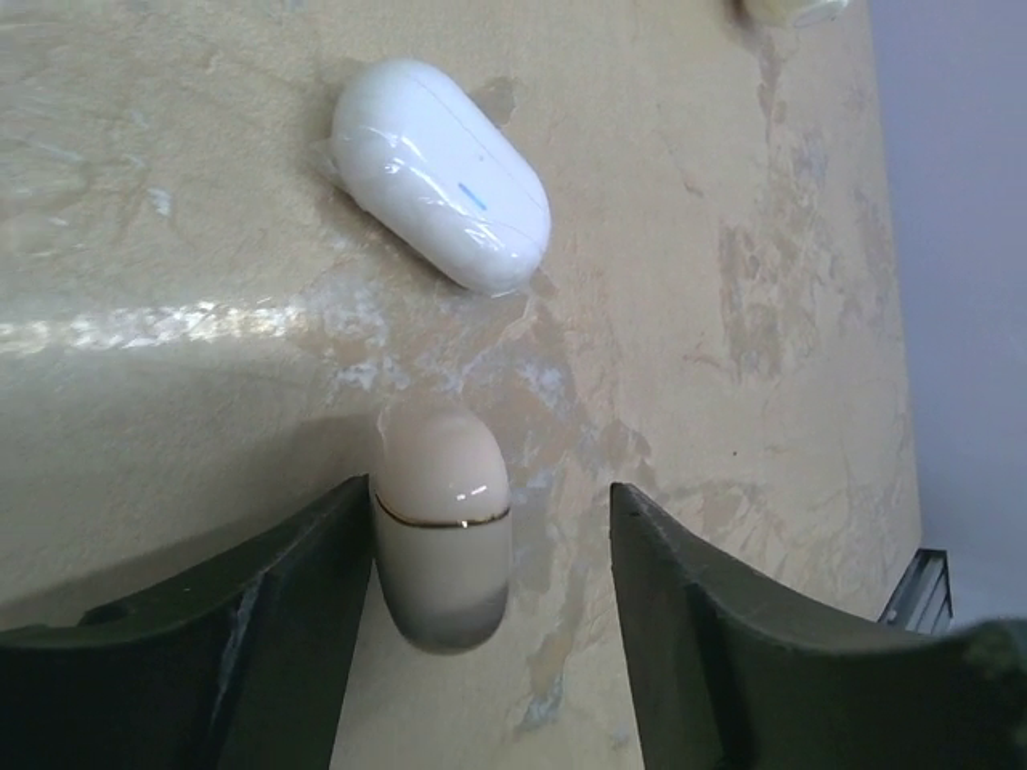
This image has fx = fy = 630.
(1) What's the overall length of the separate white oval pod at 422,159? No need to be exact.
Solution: 6 cm
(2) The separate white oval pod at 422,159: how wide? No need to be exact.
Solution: 4 cm
